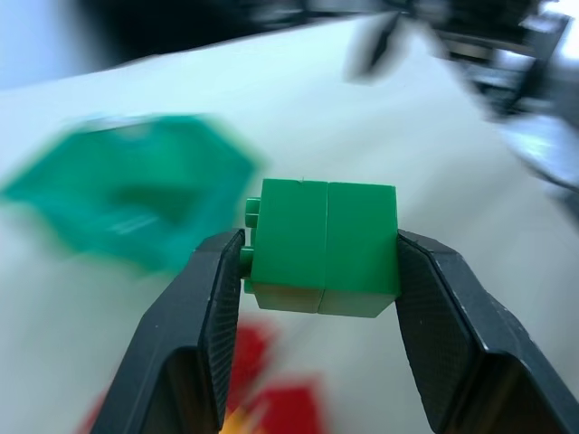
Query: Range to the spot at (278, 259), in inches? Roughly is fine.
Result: 4 in
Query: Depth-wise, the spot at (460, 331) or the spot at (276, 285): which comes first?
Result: the spot at (460, 331)
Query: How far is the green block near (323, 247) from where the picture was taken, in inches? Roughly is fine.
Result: 4 in
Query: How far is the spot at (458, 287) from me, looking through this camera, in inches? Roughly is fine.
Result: 3 in
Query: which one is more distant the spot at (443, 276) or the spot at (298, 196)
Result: the spot at (298, 196)
